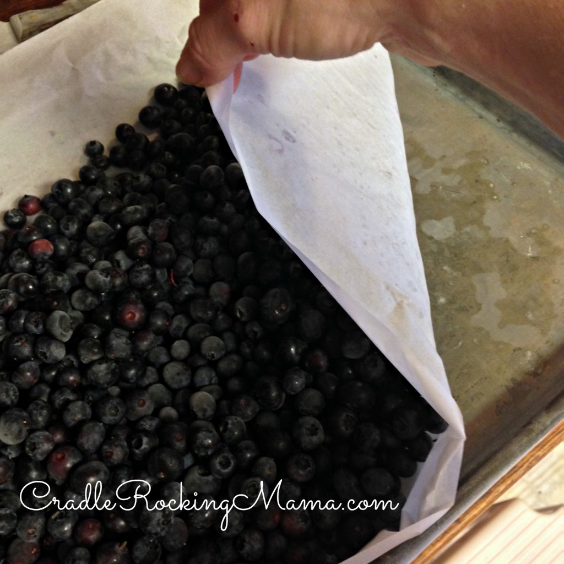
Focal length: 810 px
- Planning a pinch grasp: is the blueberry at <308, 432> narrower than the 3 cm finger gap? (Y/N)
= Y
